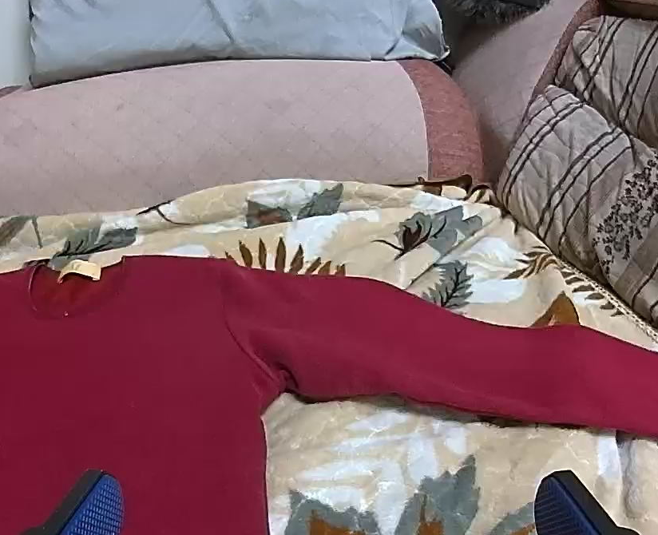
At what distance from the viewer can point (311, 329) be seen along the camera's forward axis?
0.356 m

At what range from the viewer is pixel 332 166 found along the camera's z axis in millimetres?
611

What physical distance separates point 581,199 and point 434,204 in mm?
181

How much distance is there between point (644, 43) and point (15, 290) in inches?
30.06

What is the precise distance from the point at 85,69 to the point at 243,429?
615mm

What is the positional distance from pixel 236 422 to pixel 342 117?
45.1cm

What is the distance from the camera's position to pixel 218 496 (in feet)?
0.762

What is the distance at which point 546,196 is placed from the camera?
54.8 cm

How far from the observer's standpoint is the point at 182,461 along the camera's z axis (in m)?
0.253

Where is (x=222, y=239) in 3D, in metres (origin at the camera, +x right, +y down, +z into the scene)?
(-0.109, -0.029, 0.500)

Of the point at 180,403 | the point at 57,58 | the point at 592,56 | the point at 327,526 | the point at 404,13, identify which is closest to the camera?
the point at 327,526

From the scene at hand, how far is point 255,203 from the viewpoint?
57.6 centimetres

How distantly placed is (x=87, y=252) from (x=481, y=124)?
57.6 centimetres

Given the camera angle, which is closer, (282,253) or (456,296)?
(456,296)

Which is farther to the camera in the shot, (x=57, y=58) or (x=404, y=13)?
(x=404, y=13)

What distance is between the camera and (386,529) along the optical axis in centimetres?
22.7

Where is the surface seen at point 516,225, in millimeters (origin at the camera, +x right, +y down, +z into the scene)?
(236, -58, 594)

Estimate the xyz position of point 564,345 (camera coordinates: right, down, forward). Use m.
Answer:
(0.177, 0.054, 0.338)

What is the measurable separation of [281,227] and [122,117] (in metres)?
0.269

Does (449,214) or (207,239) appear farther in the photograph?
(449,214)

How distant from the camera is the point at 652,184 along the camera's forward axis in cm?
43.4

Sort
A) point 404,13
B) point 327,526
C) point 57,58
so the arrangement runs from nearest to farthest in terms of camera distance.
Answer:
point 327,526 → point 57,58 → point 404,13

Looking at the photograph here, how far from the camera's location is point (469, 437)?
11.17 inches
